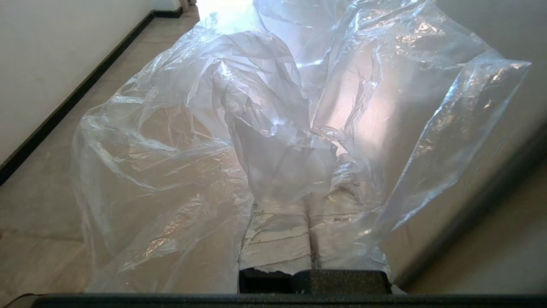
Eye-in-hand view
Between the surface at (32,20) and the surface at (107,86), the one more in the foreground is the surface at (32,20).
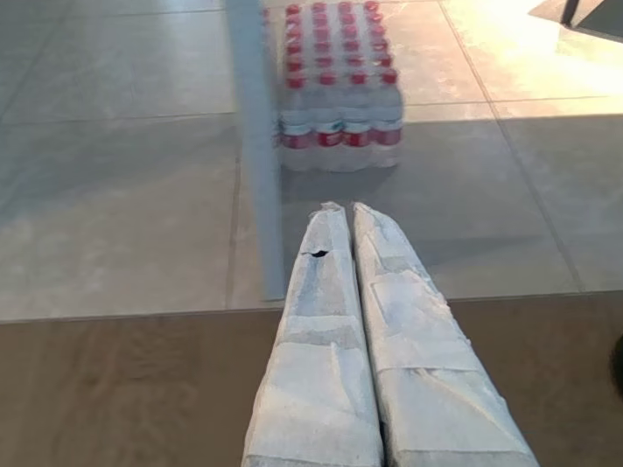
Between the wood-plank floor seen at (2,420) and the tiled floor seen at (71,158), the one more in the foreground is the wood-plank floor.
